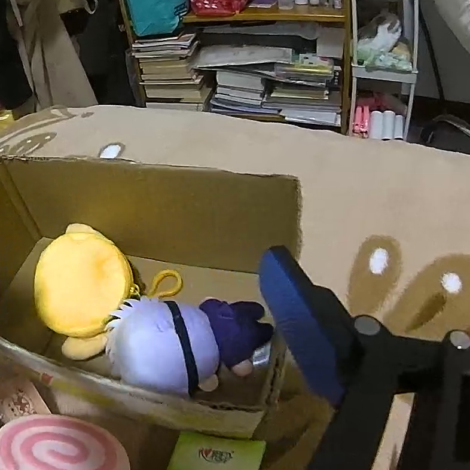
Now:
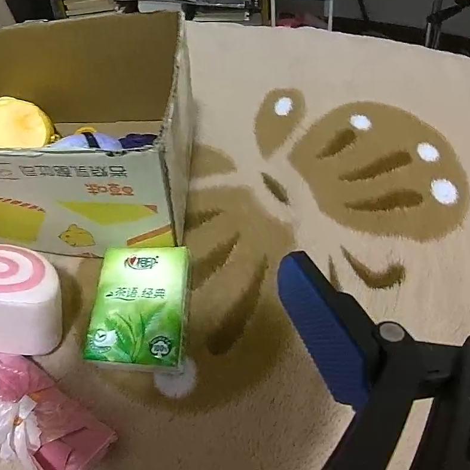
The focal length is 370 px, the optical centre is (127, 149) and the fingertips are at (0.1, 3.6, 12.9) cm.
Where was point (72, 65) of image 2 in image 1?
[163, 209]
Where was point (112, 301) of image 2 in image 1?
out of view
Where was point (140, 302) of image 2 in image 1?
out of view
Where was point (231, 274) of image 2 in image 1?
[298, 459]
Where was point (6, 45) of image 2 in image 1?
[86, 175]
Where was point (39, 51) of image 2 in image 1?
[124, 188]
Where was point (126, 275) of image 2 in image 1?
[198, 466]
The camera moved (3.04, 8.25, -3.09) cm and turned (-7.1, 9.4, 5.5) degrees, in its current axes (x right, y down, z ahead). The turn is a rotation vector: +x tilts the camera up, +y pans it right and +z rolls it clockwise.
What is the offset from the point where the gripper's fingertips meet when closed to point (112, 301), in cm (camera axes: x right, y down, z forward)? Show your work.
Same point in image 1: out of view, so can't triangulate
Depth ≈ 19.6 cm
Right of the camera ≈ -0.8 cm
Down from the camera ≈ 8.6 cm
From the fingertips = (right, down, depth) - fingertips = (-0.8, 8.6, 19.6) - (0.1, 3.6, 12.9) = (-0.9, 5.0, 6.7) cm
Between the fingers? no
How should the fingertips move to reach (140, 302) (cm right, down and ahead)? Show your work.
Same point in image 1: out of view, so can't triangulate
Depth ≈ 19.1 cm
Right of the camera ≈ 0.7 cm
Down from the camera ≈ 8.4 cm
From the fingertips = (right, down, depth) - fingertips = (0.7, 8.4, 19.1) - (0.1, 3.6, 12.9) = (0.6, 4.8, 6.2) cm
Between the fingers? no
